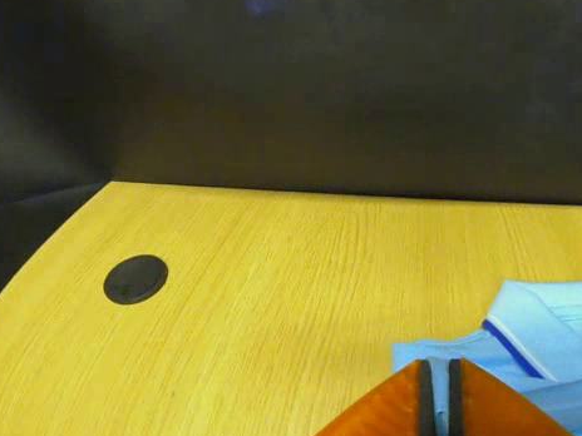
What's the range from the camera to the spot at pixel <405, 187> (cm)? The camera is 31.2 cm from the spot at pixel <405, 187>.
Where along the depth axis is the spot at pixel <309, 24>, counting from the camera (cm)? Somewhere near 24.3 cm.
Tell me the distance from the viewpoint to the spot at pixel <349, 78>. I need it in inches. Around 10.3 in.
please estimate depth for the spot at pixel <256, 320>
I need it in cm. It's roughly 23.6 cm from the lens.
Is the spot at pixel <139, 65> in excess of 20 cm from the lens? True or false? true
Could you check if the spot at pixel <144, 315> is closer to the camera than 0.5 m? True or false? true
